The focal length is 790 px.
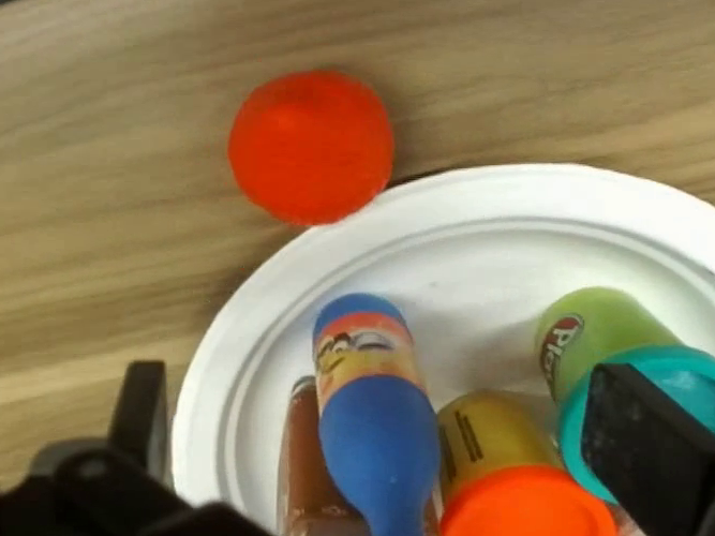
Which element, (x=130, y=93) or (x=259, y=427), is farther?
(x=259, y=427)

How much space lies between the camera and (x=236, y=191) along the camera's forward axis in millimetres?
251

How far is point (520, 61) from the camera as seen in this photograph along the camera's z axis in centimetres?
24.2

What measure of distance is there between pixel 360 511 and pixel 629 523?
0.098 m

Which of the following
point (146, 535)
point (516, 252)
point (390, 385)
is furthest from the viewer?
point (516, 252)

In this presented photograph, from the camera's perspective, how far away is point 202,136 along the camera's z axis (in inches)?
9.55

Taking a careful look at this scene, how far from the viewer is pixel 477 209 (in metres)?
0.244

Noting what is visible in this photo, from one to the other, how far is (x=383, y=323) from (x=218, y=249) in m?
0.059

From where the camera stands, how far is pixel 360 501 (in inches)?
8.11

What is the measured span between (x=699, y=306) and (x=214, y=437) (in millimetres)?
166

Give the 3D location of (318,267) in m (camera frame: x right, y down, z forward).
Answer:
(-0.013, 0.000, 0.248)

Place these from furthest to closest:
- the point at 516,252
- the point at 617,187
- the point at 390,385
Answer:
the point at 516,252 > the point at 617,187 > the point at 390,385

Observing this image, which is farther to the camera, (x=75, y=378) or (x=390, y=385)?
(x=75, y=378)

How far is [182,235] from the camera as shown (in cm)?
25.5

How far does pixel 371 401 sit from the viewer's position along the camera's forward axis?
21.5cm

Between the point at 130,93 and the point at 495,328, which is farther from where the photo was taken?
the point at 495,328

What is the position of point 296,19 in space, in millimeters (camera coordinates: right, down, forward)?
(-18, -73, 231)

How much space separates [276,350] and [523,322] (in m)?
0.084

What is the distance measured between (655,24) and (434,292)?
10.1 cm

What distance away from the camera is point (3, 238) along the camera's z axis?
25.0 centimetres

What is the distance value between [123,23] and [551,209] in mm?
139

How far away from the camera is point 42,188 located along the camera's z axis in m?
0.244

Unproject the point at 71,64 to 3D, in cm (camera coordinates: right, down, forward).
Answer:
(-8.7, -6.2, 23.0)
